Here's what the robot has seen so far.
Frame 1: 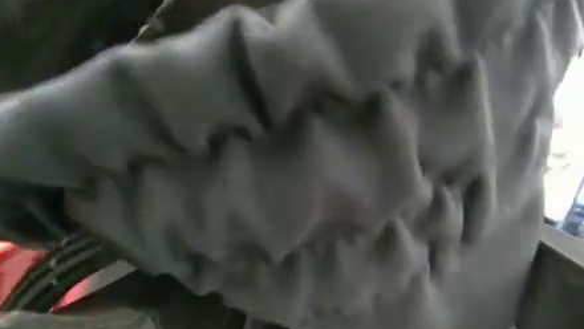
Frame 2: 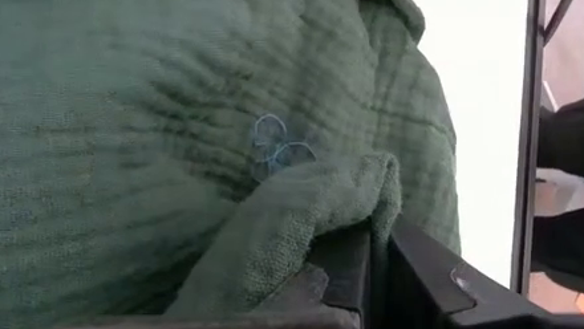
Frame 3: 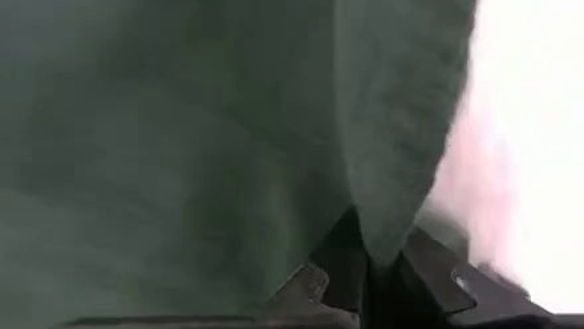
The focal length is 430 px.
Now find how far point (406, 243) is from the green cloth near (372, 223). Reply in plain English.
Between the green cloth near (372, 223) and point (406, 243), the distance is 0.013 metres.
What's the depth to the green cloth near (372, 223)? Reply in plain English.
Looking through the camera, the green cloth near (372, 223) is about 0.093 metres away.
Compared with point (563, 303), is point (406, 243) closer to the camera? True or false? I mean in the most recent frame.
True.
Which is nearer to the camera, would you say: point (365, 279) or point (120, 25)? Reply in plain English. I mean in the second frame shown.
The nearer to the camera, of point (365, 279) and point (120, 25), is point (365, 279).
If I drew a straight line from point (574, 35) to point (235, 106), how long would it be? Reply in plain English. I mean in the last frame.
Straight-line distance, point (574, 35) to point (235, 106): 0.157 metres.
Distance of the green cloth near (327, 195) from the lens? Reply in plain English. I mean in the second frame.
Seen from the camera, the green cloth near (327, 195) lies at a depth of 0.084 metres.
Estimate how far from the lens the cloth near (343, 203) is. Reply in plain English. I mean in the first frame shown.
Measured from the camera, the cloth near (343, 203) is 0.059 metres away.
